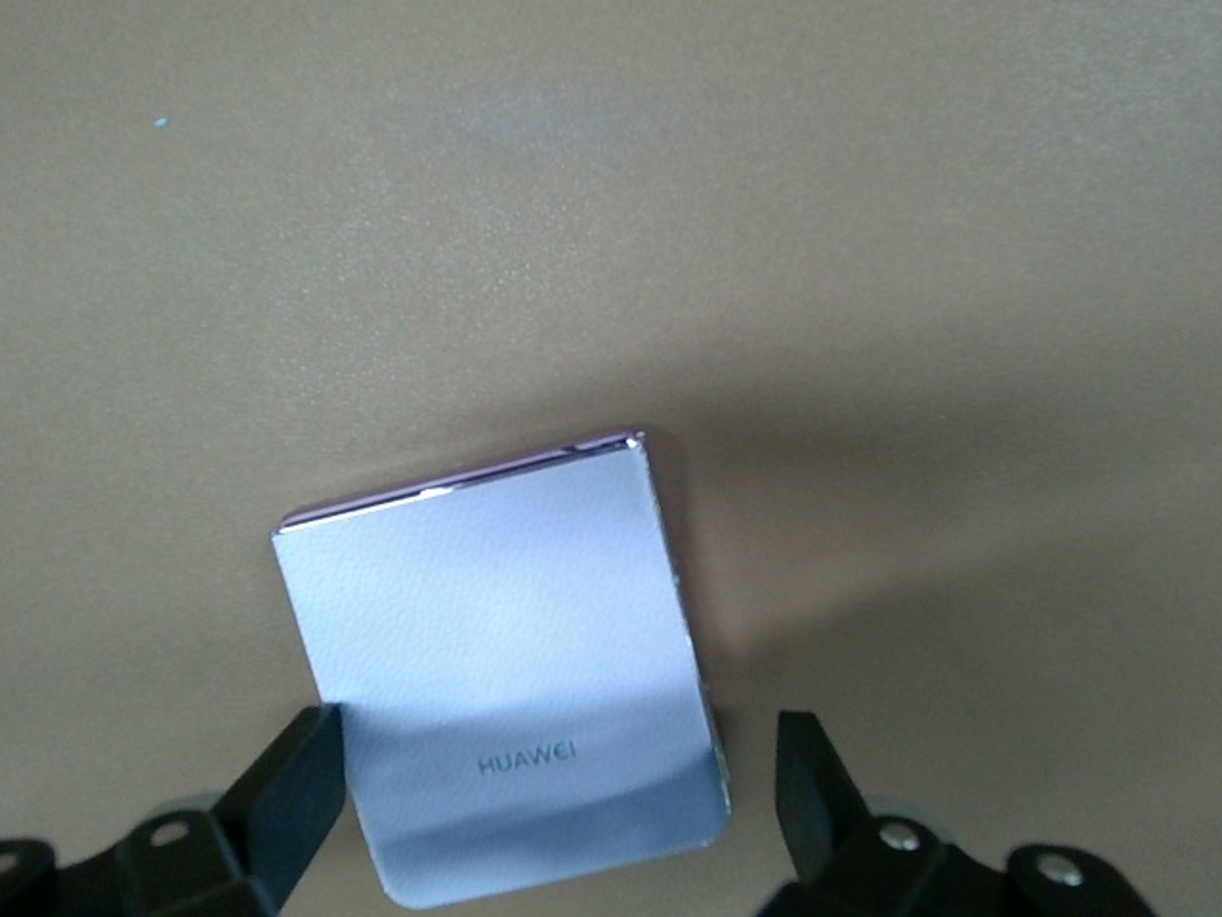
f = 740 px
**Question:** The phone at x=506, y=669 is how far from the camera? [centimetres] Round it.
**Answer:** 15

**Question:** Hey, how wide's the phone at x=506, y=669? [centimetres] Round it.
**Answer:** 7

